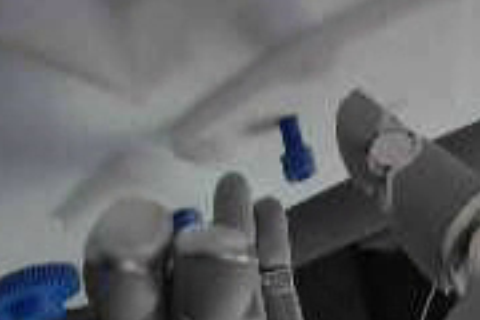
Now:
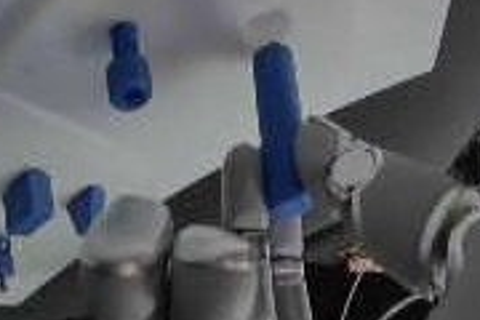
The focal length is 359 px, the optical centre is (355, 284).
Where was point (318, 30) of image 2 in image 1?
[427, 98]
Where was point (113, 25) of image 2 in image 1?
[279, 118]
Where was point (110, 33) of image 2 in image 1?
[278, 124]
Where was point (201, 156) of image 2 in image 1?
[314, 185]
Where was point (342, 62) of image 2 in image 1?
[440, 114]
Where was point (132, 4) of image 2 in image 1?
[297, 101]
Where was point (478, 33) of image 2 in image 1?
out of view
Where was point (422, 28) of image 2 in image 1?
out of view
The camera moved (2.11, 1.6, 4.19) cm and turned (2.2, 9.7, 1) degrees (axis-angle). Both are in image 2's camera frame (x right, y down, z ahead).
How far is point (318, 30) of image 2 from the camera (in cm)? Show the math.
Same point in image 1: (427, 98)
Lens distortion: too large to triangulate
Depth ≈ 13.7 cm
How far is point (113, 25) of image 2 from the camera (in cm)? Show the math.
Same point in image 1: (279, 118)
Lens distortion: too large to triangulate
Depth ≈ 8.1 cm
